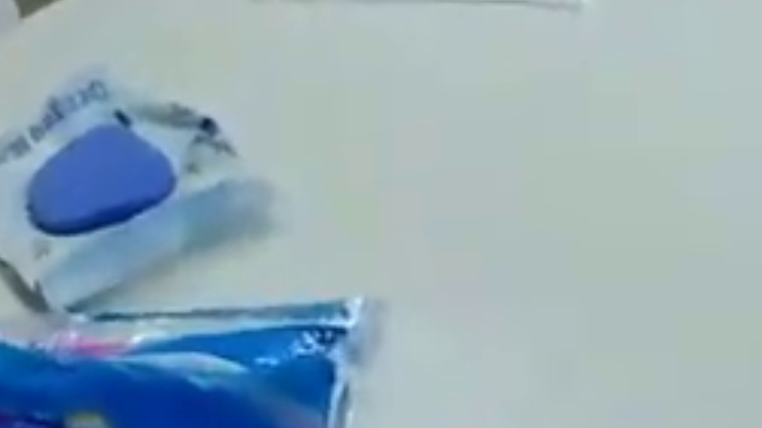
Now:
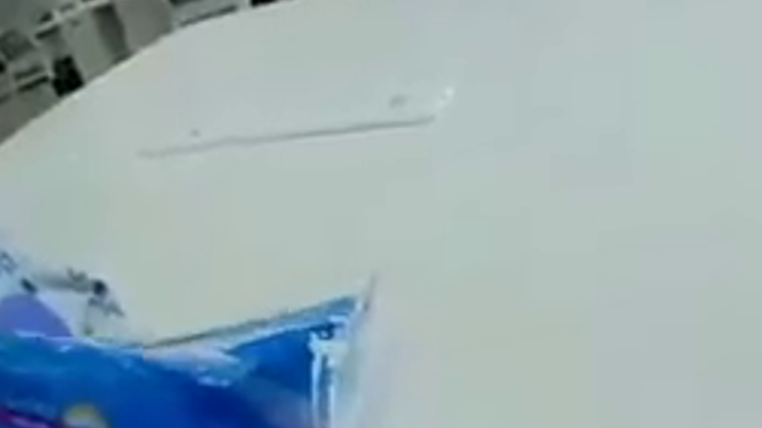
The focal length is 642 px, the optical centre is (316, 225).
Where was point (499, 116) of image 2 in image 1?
[650, 18]
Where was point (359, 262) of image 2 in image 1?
[507, 137]
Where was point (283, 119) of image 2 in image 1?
out of view
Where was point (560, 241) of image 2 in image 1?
[724, 154]
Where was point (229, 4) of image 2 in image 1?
out of view
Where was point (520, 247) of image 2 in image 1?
[683, 152]
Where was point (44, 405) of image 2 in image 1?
moved
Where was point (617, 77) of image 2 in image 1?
out of view
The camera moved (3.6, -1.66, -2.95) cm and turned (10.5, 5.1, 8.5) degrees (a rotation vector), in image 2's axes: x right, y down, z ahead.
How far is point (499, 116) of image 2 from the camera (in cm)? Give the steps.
Match in image 1: (650, 18)
Lens distortion: too large to triangulate
Estimated depth: about 40.4 cm
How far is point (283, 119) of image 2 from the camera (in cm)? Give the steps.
Match in image 1: out of view, so can't triangulate
Estimated depth: about 53.8 cm
